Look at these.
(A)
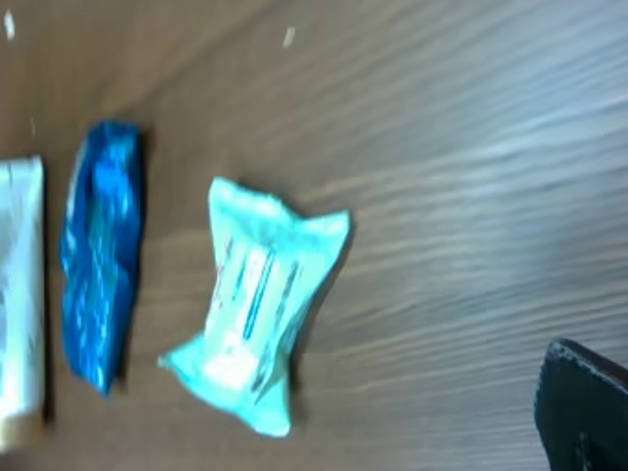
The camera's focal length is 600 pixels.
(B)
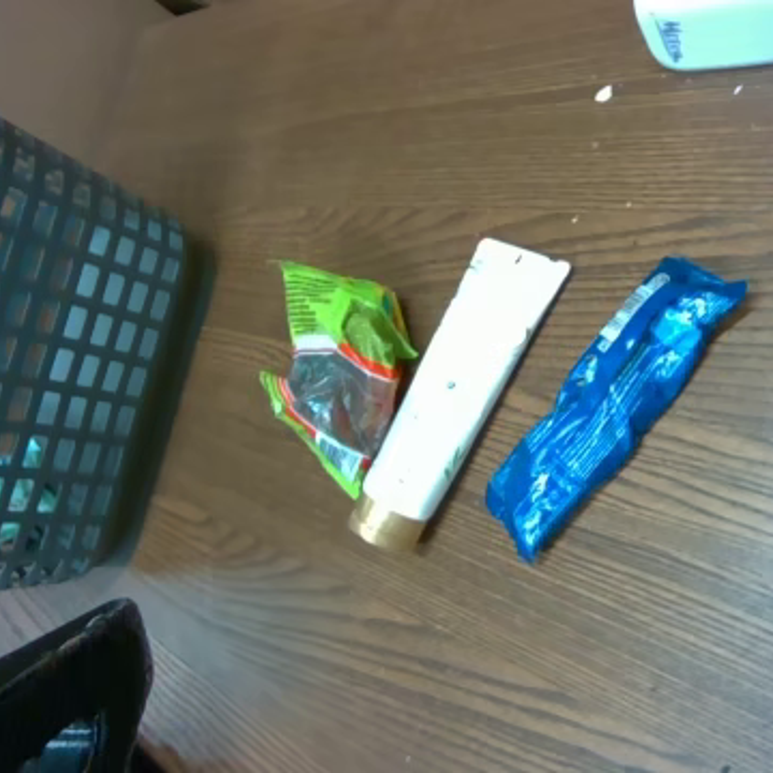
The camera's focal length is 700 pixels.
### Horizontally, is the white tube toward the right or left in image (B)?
Right

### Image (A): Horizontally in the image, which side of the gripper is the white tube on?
Left

